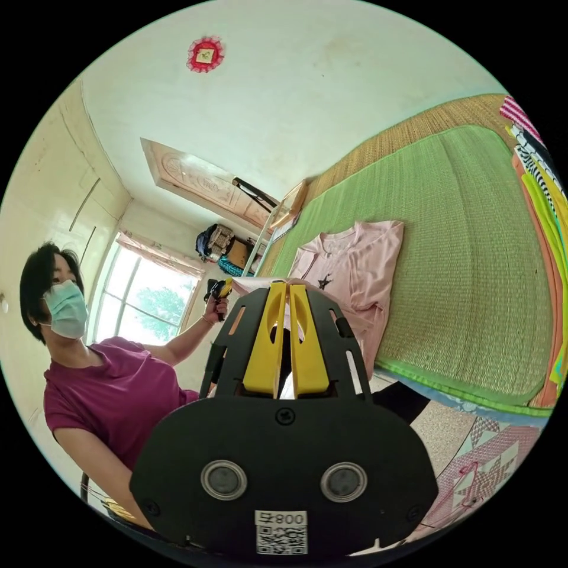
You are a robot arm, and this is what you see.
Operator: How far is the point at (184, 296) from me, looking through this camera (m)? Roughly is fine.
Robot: 3.74 m.
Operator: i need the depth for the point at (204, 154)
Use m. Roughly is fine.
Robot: 1.34 m.
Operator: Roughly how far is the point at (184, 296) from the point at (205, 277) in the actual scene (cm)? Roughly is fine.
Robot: 75 cm.
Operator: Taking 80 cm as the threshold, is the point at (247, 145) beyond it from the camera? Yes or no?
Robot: Yes.
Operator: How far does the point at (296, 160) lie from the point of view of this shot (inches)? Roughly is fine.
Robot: 47 in.
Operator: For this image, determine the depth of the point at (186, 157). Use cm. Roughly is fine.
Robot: 153 cm.
